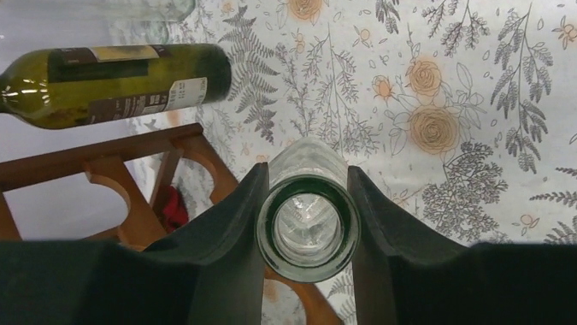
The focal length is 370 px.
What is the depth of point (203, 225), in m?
0.083
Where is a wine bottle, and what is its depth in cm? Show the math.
Location: (65, 87)
Opposite edges: (90, 48), (93, 123)
Span in the image = sqrt((93 - 90)**2 + (123 - 48)**2) = 75 px
Actual span ~ 7.0 cm
Depth = focal length * actual span / span in the image = 370 * 7.0 / 75 = 34.5 cm
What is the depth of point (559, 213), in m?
0.243
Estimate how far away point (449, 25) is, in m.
0.267
